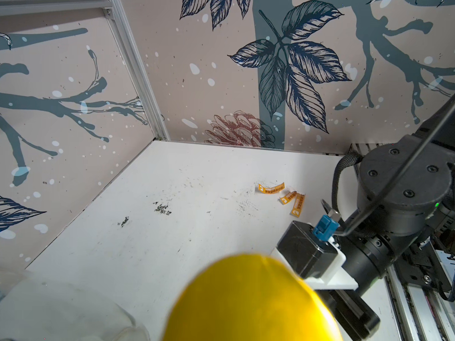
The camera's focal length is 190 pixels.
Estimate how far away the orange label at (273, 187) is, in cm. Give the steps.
Physical span ~ 6.8 cm
Edge pixels: (258, 189), (284, 187)
Span in pixels = sqrt((284 - 258)**2 + (189 - 187)**2) = 26 px
Depth = focal length * physical span / span in pixels = 190 * 6.8 / 26 = 49.7 cm
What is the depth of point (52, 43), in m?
0.450
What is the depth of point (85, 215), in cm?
50.7
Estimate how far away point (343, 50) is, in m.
0.473
